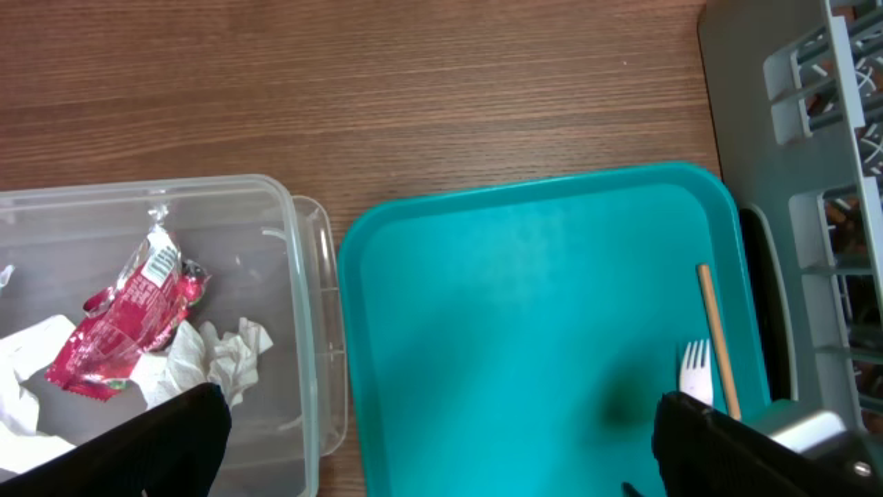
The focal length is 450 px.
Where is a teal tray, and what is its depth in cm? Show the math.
Location: (526, 311)
Endpoints: (351, 371), (753, 316)
Size in pixels = √((753 - 351)² + (371 - 316)²) = 406 px
True size ≈ 30.2 cm
Distance = focal length · true size / size in pixels = 450 · 30.2 / 406 = 33.5 cm
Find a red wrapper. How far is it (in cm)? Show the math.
Location: (135, 311)
Endpoints: (66, 389), (180, 264)
Size in pixels = √((180 - 66)² + (389 - 264)²) = 169 px
True size ≈ 11.6 cm
Distance = focal length · true size / size in pixels = 450 · 11.6 / 169 = 30.9 cm
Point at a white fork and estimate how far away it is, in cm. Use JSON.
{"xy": [694, 381], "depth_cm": 33.6}
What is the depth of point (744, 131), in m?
0.327
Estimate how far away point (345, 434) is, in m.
0.332
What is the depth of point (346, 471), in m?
0.332
